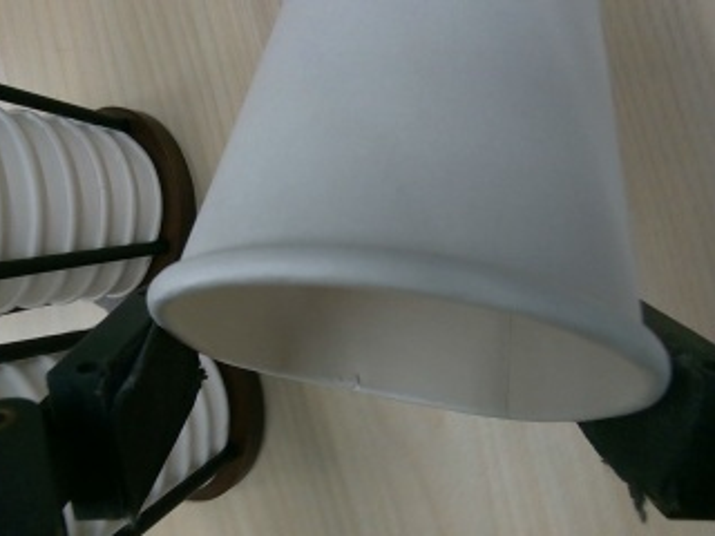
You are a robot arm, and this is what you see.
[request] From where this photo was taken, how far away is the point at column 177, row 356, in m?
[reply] 0.081 meters
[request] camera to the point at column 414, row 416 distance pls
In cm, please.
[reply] 18.6 centimeters
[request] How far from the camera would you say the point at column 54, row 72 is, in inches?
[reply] 10.7 inches
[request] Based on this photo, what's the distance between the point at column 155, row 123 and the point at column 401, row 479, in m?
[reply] 0.195 meters
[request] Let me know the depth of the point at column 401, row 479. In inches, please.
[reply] 7.5 inches
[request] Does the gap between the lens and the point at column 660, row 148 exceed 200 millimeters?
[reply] no
